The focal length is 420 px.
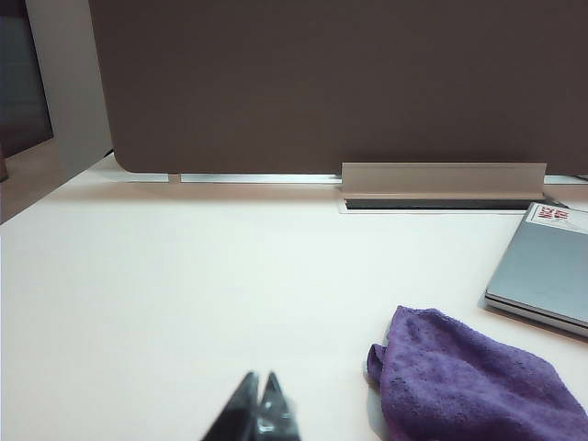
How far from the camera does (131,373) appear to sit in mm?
345

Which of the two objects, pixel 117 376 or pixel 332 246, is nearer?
pixel 117 376

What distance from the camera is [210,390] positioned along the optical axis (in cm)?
32.8

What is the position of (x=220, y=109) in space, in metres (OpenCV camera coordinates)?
(-0.142, -0.196, 0.733)

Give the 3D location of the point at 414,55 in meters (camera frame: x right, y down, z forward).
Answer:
(0.187, -0.275, 0.693)

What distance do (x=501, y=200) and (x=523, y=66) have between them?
22.7 cm

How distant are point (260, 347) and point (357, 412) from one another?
0.10 metres

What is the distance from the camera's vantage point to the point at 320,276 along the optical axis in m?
0.49

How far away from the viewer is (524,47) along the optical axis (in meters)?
0.69

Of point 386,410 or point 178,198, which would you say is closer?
point 386,410

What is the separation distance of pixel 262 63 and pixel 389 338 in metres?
0.52

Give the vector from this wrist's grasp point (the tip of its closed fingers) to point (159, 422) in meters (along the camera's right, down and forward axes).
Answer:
(-0.093, 0.106, 0.205)

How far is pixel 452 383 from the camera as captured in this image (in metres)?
0.30

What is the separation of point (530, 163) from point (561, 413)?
61.5 cm

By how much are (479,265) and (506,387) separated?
22.8 cm

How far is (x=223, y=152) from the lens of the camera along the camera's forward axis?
2.527 feet

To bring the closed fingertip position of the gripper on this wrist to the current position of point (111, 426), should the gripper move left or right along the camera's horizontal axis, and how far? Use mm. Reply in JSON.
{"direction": "left", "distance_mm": 125}

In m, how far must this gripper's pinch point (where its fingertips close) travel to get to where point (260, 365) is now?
0.27

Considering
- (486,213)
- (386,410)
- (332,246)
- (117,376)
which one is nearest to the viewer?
(386,410)

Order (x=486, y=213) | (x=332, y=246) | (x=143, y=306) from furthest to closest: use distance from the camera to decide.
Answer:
1. (x=486, y=213)
2. (x=332, y=246)
3. (x=143, y=306)

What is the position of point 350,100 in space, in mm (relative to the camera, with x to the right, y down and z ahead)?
(85, -211, 727)

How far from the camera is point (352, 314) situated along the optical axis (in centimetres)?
42.1

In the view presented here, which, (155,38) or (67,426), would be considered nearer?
(67,426)

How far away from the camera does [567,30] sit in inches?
26.63

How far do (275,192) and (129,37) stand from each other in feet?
1.14

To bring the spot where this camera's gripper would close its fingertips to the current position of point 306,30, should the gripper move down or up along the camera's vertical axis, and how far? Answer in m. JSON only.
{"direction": "up", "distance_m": 0.346}

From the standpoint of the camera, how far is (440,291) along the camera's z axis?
1.510 ft
